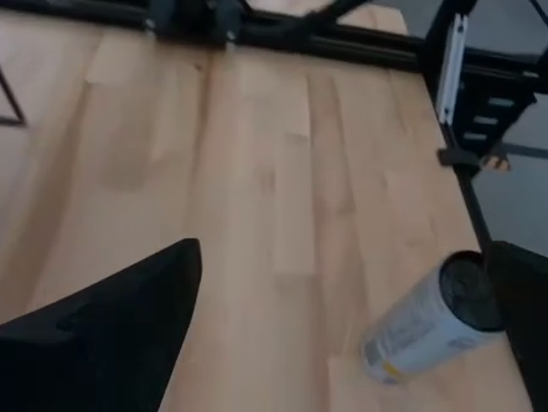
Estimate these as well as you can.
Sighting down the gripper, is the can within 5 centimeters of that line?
no
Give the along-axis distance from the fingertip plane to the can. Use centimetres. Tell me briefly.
About 11.1 centimeters, forward only.
